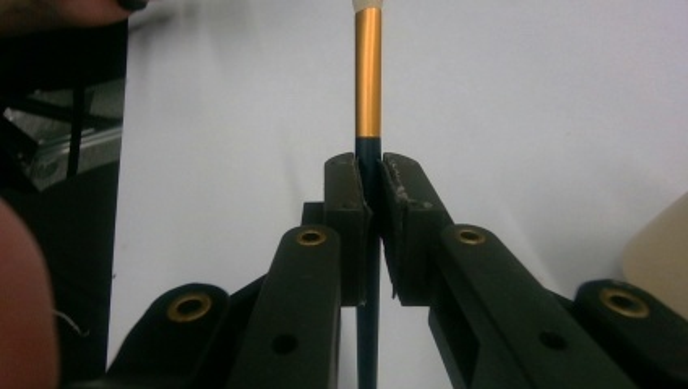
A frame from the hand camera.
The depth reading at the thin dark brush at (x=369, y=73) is 10 centimetres.
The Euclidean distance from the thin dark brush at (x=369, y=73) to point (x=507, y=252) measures 6 centimetres.
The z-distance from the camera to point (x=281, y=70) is 31 centimetres.
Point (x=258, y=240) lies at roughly 22 centimetres from the camera.
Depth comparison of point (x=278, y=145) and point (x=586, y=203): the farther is point (x=278, y=145).
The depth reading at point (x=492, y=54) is 30 centimetres.
